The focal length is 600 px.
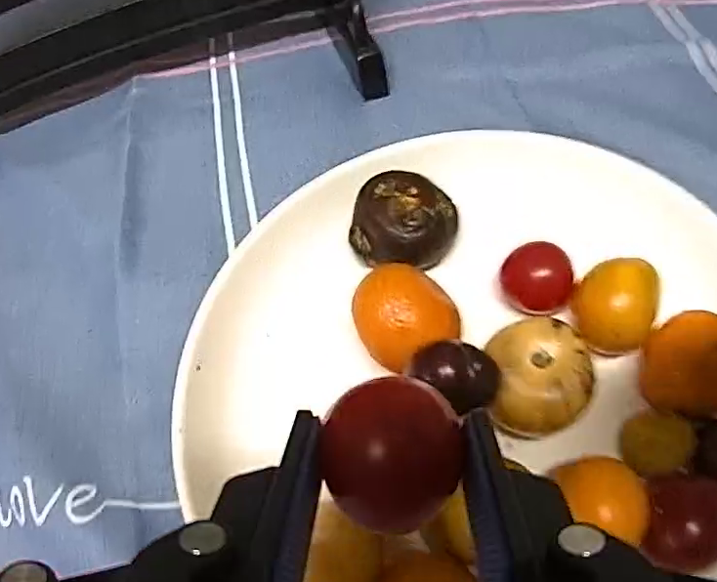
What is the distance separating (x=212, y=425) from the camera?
0.717ft

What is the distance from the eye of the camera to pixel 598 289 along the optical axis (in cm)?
22.2

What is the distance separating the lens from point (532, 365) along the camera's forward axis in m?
0.208

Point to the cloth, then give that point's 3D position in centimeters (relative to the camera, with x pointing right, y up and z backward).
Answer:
(584, 44), at (14.4, 15.9, -34.3)

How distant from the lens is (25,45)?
0.317 m

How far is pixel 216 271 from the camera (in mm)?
283

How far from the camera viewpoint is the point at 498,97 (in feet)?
1.089

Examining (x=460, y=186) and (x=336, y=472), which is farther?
(x=460, y=186)

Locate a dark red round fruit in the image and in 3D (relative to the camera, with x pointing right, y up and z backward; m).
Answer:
[389, 450], at (0.006, -0.030, -0.108)

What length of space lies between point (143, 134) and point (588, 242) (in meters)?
0.259

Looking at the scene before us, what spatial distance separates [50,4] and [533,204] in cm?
44.8

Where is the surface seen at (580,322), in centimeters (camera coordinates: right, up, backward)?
(8.8, -1.3, -22.7)

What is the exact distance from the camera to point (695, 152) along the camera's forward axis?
0.293 metres

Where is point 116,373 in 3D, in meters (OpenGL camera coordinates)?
(-0.110, -0.038, -0.257)

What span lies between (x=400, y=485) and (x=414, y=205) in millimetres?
164

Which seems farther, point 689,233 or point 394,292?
point 689,233

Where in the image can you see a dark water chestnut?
(402, 220)

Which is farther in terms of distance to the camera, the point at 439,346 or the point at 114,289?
the point at 114,289

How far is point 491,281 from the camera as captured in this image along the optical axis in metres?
0.262

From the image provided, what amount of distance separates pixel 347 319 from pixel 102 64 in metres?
0.241

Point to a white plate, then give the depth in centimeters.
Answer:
(272, 279), 25.2 centimeters
